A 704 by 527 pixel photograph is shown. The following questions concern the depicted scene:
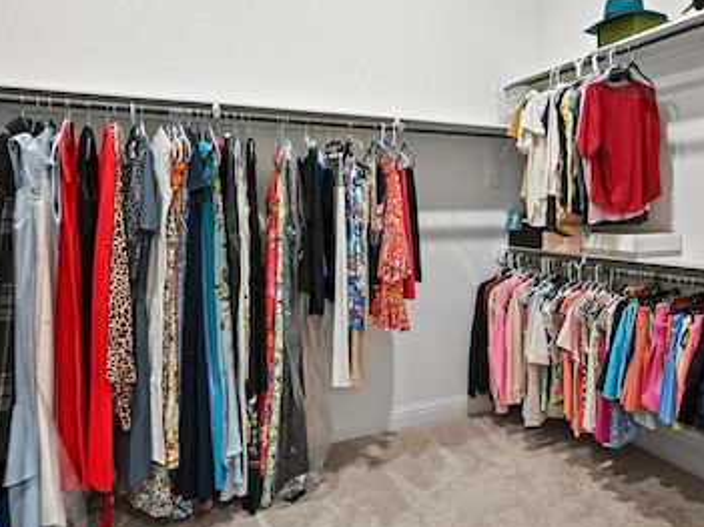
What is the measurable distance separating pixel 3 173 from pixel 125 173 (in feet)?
1.20

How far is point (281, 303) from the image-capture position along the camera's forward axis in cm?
215

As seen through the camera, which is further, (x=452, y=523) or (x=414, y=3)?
(x=414, y=3)

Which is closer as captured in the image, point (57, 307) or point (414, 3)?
point (57, 307)

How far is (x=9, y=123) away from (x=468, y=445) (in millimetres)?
2512

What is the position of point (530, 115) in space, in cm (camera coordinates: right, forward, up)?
(92, 239, 76)

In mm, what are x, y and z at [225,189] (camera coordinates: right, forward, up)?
(-489, 2034, 309)

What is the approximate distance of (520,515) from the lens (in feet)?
6.61

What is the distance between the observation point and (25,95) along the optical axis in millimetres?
1942

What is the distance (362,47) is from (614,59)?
1.28 meters

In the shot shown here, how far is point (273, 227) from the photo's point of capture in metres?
2.14

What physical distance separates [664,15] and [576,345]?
5.31 ft

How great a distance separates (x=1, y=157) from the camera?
181 centimetres

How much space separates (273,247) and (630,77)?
5.91ft

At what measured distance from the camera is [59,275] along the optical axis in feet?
6.28

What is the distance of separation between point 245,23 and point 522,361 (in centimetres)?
218

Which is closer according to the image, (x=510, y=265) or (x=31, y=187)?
(x=31, y=187)

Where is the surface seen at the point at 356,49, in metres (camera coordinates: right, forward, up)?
(0.03, 2.54, 1.14)

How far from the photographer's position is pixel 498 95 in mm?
2877

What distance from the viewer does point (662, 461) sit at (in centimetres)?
234

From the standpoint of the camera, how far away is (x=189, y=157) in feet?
6.44
